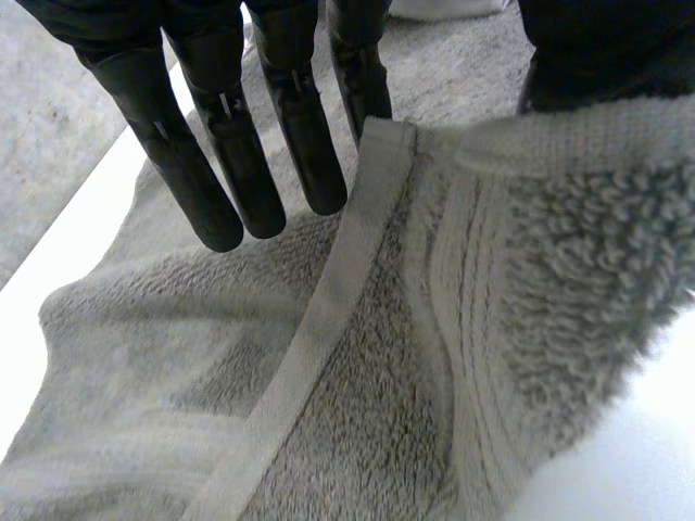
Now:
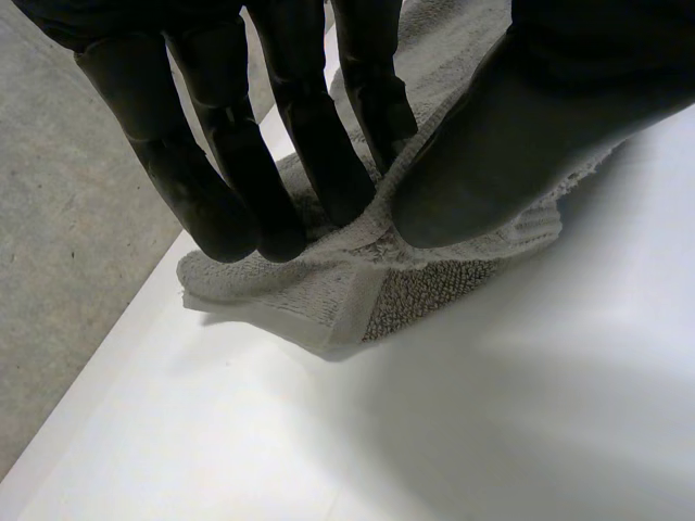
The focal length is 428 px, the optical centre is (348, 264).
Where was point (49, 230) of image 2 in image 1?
out of view
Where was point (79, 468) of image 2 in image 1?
out of view
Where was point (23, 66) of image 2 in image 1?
out of view
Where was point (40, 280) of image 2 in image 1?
out of view
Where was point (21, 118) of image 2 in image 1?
out of view
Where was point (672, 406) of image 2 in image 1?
out of view
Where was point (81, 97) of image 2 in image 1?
out of view
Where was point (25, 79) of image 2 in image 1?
out of view
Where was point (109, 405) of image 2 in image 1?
out of view
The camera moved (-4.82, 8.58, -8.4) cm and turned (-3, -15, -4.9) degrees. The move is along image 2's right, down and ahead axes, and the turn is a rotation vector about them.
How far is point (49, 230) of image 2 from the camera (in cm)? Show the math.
Match in image 1: out of view, so can't triangulate
Depth by eye ≈ 57.0 cm
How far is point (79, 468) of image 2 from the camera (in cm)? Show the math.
Match in image 1: out of view, so can't triangulate
Depth by eye ≈ 38.8 cm
